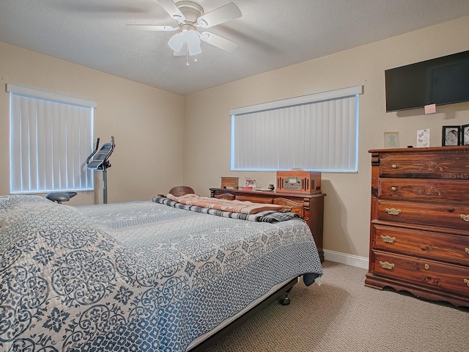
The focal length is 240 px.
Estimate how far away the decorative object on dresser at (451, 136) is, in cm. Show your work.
Opposite edges: (451, 125), (451, 146)
True size ≈ 18.6 cm
Size in the image = 146 - 125 = 21 px
Depth = focal length · true size / size in the image = 240 · 18.6 / 21 = 212.6 cm
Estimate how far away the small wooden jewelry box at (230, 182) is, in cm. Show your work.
Opposite edges: (220, 182), (238, 183)
True size ≈ 28.6 cm
Size in the image = √((238 - 220)² + (183 - 182)²) = 18 px
Depth = focal length · true size / size in the image = 240 · 28.6 / 18 = 381.3 cm
